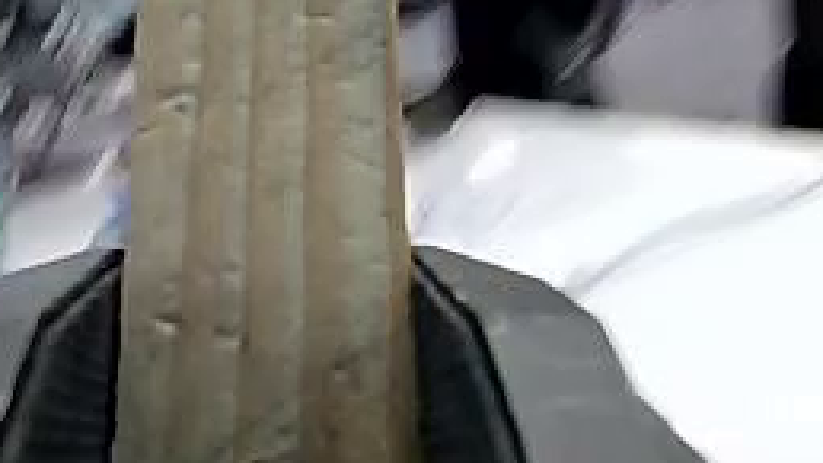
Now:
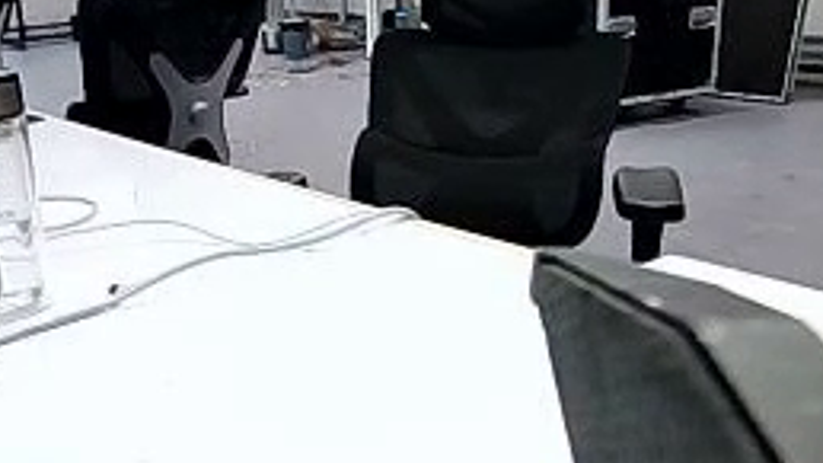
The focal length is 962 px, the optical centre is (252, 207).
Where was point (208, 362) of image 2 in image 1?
[720, 340]
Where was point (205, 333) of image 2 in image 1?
[702, 310]
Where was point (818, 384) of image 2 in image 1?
on the gripper
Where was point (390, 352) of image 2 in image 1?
out of view
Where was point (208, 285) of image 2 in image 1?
[683, 258]
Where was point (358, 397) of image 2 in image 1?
out of view
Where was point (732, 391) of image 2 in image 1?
on the gripper
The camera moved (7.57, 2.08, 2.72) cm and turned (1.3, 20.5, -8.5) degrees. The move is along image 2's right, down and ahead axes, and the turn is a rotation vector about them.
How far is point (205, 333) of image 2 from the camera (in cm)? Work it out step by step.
Same point in image 1: (702, 310)
Lens distortion: small
Corrected for the turn = (702, 310) rotated by (-1.3, -20.5, 8.5) degrees = (311, 358)
Parallax in x = 311 - 205 = 106 px
Pixels from centre = 311 - 252 = 59 px
Depth = (focal length * move right - pixels from centre * move ahead) / parallax = (962 * 7.57 - 59 * 2.72) / 106 = (7282.34 - 160.48) / 106 = 7121.86 / 106 = 67.2 cm
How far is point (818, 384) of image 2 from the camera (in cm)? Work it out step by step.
Same point in image 1: it moves with the camera, so can't triangulate
Depth by eye: about 6.6 cm
